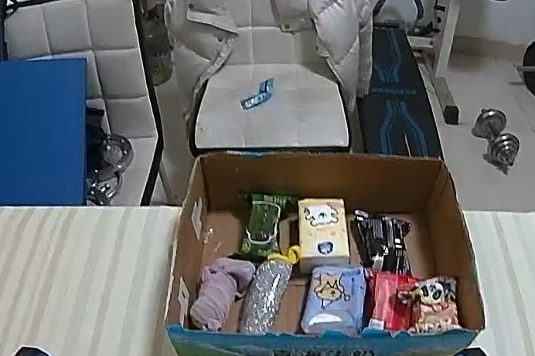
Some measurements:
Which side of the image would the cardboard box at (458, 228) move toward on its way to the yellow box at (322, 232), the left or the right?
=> left
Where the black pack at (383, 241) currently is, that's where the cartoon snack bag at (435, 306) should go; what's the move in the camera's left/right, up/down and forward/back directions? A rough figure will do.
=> 3 centimetres to the left; 6 centimetres up; 11 centimetres forward
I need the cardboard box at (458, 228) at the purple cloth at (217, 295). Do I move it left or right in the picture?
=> left
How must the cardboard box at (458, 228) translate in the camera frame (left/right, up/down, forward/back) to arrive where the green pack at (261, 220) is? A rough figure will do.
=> 22 centimetres to the left; 1 centimetre up; 7 centimetres forward
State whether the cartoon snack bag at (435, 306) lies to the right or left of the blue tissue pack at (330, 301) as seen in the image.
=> right
